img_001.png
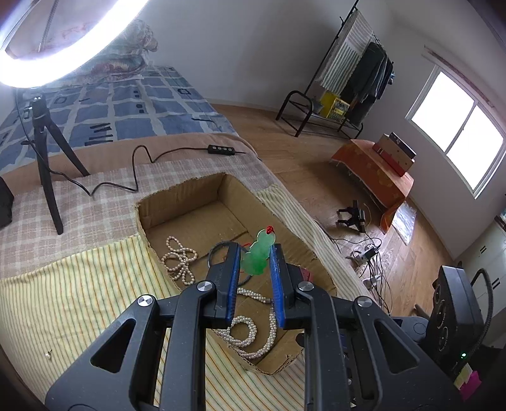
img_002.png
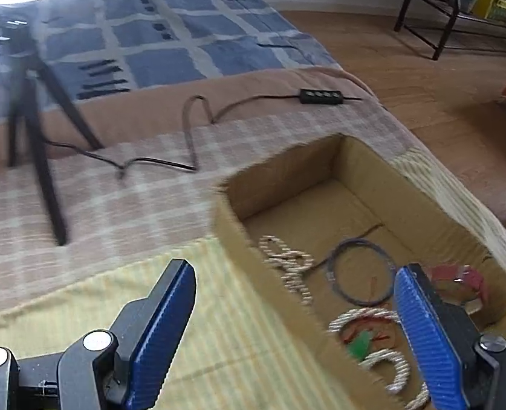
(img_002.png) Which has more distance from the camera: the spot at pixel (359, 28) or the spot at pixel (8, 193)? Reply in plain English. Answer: For the spot at pixel (8, 193) versus the spot at pixel (359, 28), the deeper object is the spot at pixel (359, 28).
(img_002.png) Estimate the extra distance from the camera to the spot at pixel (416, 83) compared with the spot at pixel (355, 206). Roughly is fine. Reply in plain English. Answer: From the camera, the spot at pixel (416, 83) is more distant than the spot at pixel (355, 206) by 1.0 m.
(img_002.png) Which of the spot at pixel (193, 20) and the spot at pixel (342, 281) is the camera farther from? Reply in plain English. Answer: In terms of distance to the camera, between the spot at pixel (193, 20) and the spot at pixel (342, 281) the larger belongs to the spot at pixel (193, 20).
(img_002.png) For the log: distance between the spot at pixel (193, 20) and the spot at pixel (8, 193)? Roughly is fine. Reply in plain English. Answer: The distance separating the spot at pixel (193, 20) and the spot at pixel (8, 193) is roughly 0.5 m.
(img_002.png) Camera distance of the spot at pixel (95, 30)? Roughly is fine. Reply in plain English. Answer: The spot at pixel (95, 30) lies at roughly 0.6 m from the camera.
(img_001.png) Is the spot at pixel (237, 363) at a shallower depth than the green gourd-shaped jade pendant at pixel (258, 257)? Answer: No
